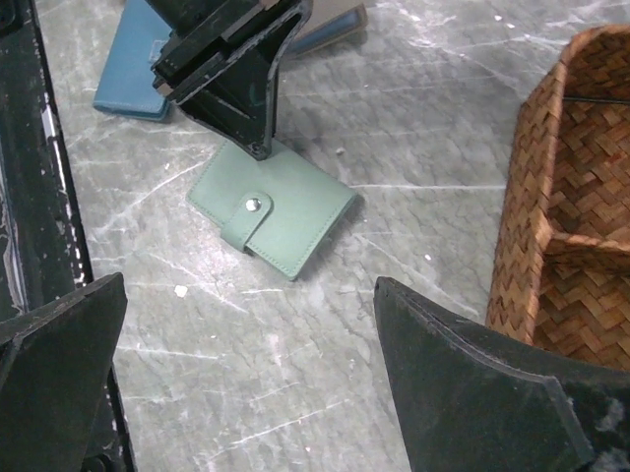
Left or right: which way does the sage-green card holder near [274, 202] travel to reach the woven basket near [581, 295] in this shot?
right

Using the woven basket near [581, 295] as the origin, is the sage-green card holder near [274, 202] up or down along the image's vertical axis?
up

